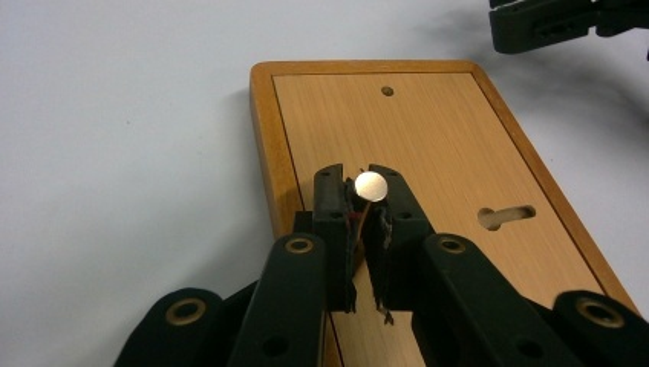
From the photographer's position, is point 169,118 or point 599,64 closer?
point 169,118

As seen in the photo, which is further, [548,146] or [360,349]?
[548,146]

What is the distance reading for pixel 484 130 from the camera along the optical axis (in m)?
0.150

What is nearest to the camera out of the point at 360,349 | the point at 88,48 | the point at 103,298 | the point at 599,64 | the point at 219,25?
the point at 360,349

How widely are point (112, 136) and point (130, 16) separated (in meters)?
0.077

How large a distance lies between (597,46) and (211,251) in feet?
1.036

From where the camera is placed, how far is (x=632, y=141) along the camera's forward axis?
204 millimetres

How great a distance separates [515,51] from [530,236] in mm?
101

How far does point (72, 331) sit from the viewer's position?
9.9cm

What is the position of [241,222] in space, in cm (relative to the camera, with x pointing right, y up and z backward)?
(-3.2, -1.5, -12.7)

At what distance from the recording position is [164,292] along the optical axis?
10.9 centimetres

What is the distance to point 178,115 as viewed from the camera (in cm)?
14.5

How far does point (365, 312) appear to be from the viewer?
8.8cm

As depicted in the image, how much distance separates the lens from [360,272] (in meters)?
0.094

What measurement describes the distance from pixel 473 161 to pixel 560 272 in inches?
2.03

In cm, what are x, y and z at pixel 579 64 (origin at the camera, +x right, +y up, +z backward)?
(18.4, 8.6, -23.7)

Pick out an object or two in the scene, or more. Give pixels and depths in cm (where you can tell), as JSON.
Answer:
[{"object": "wooden board", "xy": [427, 153], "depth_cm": 13.5}, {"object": "small round silver-headed pin", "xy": [371, 185]}]

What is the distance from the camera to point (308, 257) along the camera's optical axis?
0.217ft
